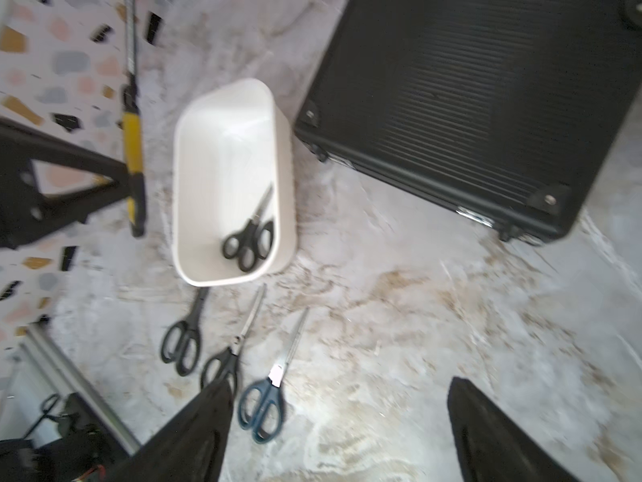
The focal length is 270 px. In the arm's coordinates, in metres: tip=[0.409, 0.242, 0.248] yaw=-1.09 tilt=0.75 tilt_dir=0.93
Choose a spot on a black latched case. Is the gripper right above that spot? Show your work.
Black latched case: at (471, 101)
Where the gripper would land: (418, 327)
Error right in the picture ≈ 0.065 m
Error up in the picture ≈ 0.200 m
Picture right, in the arm's axes = (cos(yaw), sin(yaw)) = (cos(-1.09), sin(-1.09)) = (0.462, -0.887)
Picture up, in the arm's axes = (-sin(yaw), cos(yaw)) = (0.887, 0.462)
Move = error right × picture right + error up × picture up = 0.065 × (0.462, -0.887) + 0.200 × (0.887, 0.462) = (0.207, 0.035) m
New position = tip + move = (0.409, 0.242) + (0.207, 0.035) = (0.616, 0.277) m
Length of the move = √(0.207² + 0.035²) = 0.210 m
Lined up (within 0.02 m)? 0.210 ≥ 0.02, so no
